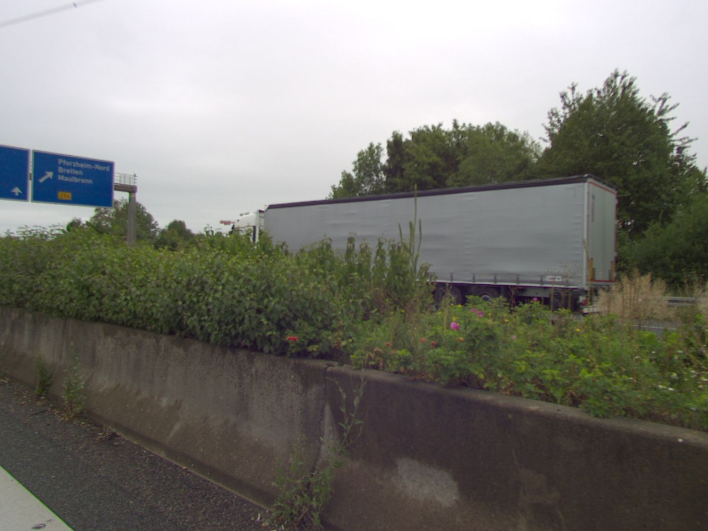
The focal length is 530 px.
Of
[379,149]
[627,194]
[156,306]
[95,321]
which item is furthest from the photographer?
[379,149]

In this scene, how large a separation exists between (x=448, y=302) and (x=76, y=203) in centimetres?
4955

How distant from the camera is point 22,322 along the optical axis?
6468 millimetres

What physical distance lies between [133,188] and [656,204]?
4773 cm

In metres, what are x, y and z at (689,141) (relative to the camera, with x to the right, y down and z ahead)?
(17.10, -6.12, 26.32)

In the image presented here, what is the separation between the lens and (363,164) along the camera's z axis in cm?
4084

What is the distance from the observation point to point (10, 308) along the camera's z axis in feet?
22.3

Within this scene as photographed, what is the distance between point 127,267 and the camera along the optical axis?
538cm

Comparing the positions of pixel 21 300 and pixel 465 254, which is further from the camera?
pixel 465 254

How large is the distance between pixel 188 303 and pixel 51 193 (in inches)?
1886

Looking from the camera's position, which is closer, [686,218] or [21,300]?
[21,300]

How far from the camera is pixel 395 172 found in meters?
40.1

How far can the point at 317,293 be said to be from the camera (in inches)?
139

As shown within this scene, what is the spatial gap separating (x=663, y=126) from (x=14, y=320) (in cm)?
3019

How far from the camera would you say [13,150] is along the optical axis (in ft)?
140

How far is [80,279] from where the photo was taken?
5.33m

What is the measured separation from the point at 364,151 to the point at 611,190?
3140 cm

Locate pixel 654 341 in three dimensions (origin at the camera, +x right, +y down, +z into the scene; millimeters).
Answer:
(6470, 1576, 11260)

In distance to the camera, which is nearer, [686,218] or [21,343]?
[21,343]

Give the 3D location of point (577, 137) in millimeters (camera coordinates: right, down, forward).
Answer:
(11726, -6546, 27148)

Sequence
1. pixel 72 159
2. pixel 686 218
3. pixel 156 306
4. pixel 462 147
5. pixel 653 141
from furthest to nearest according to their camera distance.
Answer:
pixel 72 159
pixel 462 147
pixel 653 141
pixel 686 218
pixel 156 306

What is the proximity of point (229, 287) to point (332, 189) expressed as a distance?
147 feet

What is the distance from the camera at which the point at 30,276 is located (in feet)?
21.1
